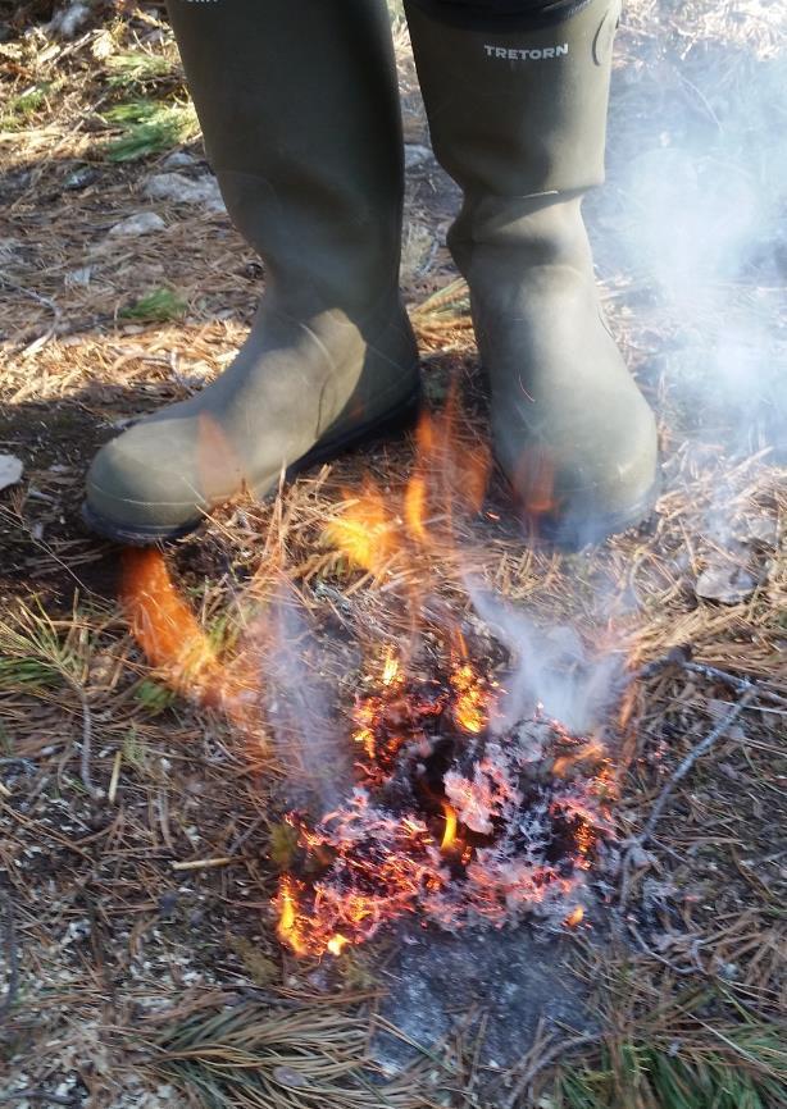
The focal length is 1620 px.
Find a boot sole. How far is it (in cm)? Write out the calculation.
Pixel: (299, 466)
Opposite edges: (104, 538), (419, 410)
Size in pixels = √((419 - 104)² + (538 - 410)²) = 340 px
Actual size ≈ 27.9 cm
Distance = focal length · actual size / size in pixels = 1620 · 27.9 / 340 = 132.9 cm
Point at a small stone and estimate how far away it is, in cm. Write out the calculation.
Pixel: (186, 190)
Opposite edges: (146, 183), (221, 196)
Size in pixels = √((221 - 146)² + (196 - 183)²) = 76 px
Actual size ≈ 8.3 cm
Distance = focal length · actual size / size in pixels = 1620 · 8.3 / 76 = 176.9 cm
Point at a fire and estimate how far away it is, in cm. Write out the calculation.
Pixel: (412, 743)
Opposite edges: (327, 528), (488, 927)
Size in pixels = √((488 - 327)² + (927 - 528)²) = 430 px
Actual size ≈ 27.7 cm
Distance = focal length · actual size / size in pixels = 1620 · 27.7 / 430 = 104.4 cm
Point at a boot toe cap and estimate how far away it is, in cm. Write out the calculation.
Pixel: (141, 491)
Opposite edges: (90, 468), (200, 519)
Size in pixels = √((200 - 90)² + (519 - 468)²) = 121 px
Actual size ≈ 9.2 cm
Distance = focal length · actual size / size in pixels = 1620 · 9.2 / 121 = 123.2 cm
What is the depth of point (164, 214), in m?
1.741
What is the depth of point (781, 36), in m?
1.801
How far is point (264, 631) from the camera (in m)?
1.157
